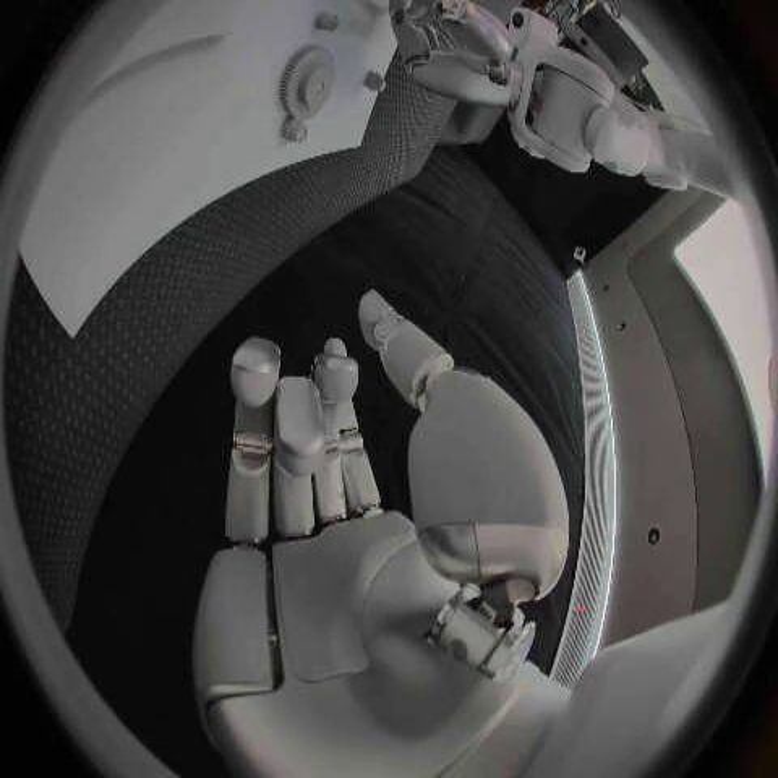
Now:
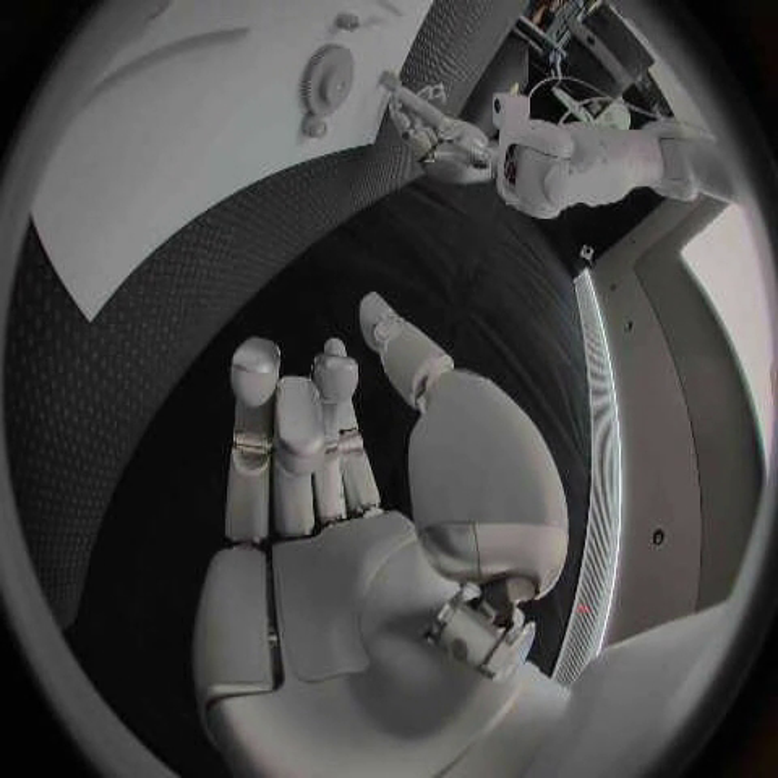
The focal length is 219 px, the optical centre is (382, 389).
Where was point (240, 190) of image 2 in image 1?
[221, 196]
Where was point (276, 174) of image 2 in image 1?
[258, 178]
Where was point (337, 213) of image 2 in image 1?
[325, 216]
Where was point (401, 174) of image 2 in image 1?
[390, 176]
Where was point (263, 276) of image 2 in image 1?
[248, 281]
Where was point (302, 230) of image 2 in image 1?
[288, 235]
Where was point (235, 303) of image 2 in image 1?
[220, 310]
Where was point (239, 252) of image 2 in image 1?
[222, 258]
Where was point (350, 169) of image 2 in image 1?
[337, 171]
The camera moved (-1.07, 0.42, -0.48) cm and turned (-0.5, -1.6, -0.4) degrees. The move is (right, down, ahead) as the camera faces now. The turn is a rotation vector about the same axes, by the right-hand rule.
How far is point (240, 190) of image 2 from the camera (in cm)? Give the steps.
In image 1: (221, 196)
Lens distortion: too large to triangulate
Estimated depth: about 14.6 cm
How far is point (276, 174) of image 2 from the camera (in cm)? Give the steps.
In image 1: (258, 178)
Lens distortion: too large to triangulate
Estimated depth: about 17.1 cm
